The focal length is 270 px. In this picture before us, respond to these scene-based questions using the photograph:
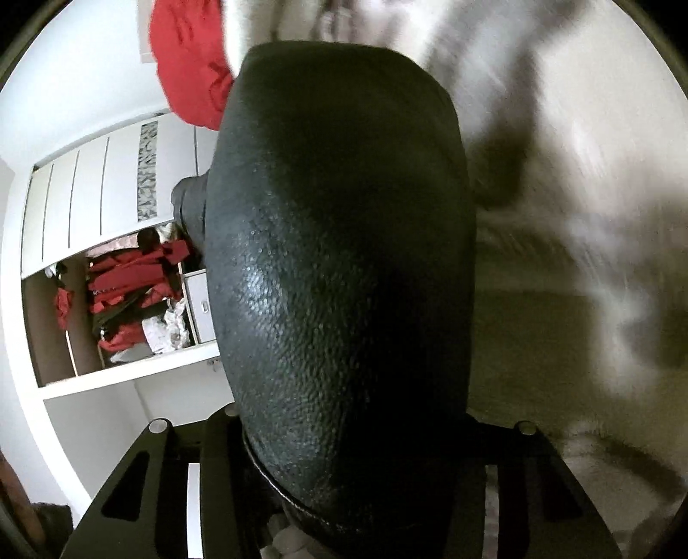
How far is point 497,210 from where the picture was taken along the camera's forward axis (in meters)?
0.206

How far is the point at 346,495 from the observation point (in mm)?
51

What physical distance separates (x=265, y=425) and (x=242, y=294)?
0.036 m

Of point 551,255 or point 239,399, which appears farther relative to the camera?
point 551,255

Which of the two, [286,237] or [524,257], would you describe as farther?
[524,257]

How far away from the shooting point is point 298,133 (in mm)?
59

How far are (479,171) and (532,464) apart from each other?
0.243 metres

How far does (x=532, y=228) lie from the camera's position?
18.0cm

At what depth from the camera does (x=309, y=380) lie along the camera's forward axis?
0.185 feet

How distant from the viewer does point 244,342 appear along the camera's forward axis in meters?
0.064

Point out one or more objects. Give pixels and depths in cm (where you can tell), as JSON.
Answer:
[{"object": "open wardrobe", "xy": [129, 293]}, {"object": "jacket", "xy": [340, 258], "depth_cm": 5.7}]

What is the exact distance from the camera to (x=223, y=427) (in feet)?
0.232

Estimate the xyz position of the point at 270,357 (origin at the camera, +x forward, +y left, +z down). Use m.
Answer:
(0.060, 0.017, 0.016)

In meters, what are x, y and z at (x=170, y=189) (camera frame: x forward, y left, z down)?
(1.600, 1.327, -0.791)

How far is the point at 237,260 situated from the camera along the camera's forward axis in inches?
2.53

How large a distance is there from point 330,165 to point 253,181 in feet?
0.067

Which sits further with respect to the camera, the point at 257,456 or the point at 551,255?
the point at 551,255

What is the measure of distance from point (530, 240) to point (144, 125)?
278.5cm
